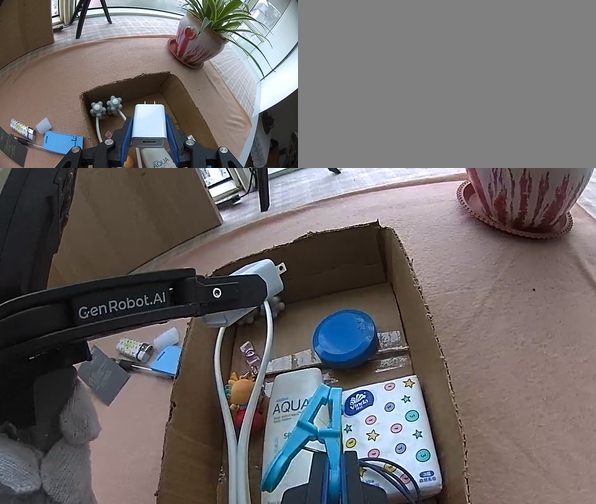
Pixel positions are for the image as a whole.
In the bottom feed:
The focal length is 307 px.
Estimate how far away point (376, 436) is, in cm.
17.3
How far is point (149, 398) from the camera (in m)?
0.29
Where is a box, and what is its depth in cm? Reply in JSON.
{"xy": [407, 260], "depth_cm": 19.4}
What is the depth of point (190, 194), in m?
0.39
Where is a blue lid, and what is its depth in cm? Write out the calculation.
Position in the image: (345, 340)
Edges: (314, 352), (376, 327)
Apparent size = √((376 - 314)² + (352 - 327)²) = 67 px
True size ≈ 5.0 cm
Distance = focal length · true size / apparent size = 307 · 5.0 / 67 = 22.9 cm
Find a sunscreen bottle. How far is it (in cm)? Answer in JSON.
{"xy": [288, 415], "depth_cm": 19.5}
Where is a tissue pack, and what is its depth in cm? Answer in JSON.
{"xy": [392, 425], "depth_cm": 17.4}
